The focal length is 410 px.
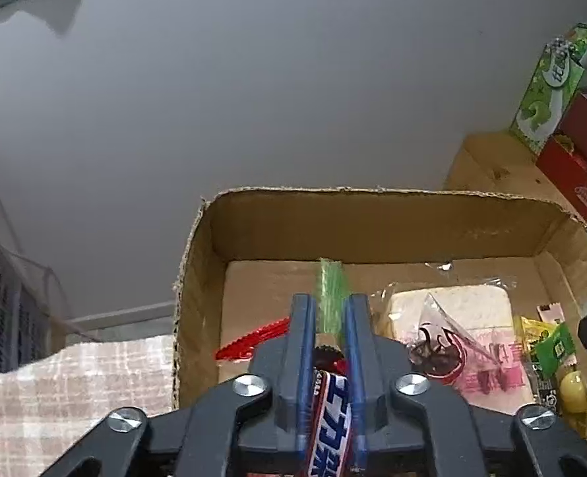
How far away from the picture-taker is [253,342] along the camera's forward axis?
0.623ft

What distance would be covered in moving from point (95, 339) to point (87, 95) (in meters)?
0.636

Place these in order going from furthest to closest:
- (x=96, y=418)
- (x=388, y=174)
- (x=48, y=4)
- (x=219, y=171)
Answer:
(x=388, y=174) > (x=219, y=171) > (x=48, y=4) > (x=96, y=418)

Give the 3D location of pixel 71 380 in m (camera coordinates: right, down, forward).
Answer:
(-0.134, 0.087, 0.208)

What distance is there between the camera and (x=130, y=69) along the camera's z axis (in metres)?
0.490

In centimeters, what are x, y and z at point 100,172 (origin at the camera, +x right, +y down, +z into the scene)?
(-31.5, -10.0, 60.2)

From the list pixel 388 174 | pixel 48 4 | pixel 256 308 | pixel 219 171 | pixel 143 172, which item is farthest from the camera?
pixel 388 174

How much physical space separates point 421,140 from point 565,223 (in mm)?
562

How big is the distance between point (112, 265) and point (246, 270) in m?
0.616

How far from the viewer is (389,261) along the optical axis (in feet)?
0.901

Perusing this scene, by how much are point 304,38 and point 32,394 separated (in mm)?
538

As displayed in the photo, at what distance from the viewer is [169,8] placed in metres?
0.443

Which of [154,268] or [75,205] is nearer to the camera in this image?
[75,205]

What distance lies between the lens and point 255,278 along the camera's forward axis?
0.853ft

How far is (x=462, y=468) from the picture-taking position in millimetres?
54

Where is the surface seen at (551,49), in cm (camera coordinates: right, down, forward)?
(53.0, -38.3, 64.7)

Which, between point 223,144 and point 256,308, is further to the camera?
point 223,144

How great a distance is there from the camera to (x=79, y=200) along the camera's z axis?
24.73 inches

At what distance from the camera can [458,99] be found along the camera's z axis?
0.715m

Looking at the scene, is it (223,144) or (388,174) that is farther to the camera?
(388,174)

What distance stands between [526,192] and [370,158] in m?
0.327

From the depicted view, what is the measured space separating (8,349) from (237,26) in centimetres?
67.6

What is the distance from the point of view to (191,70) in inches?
20.56
